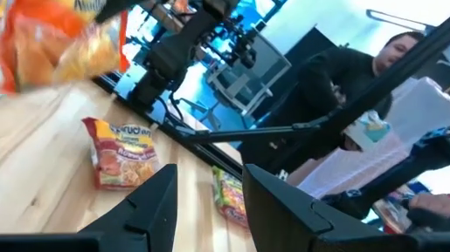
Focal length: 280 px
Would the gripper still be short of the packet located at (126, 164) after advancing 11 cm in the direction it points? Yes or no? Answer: Yes
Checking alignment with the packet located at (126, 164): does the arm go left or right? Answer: Left
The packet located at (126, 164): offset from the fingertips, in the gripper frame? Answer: 9.6 cm left, 13.5 cm down, 27.5 cm forward
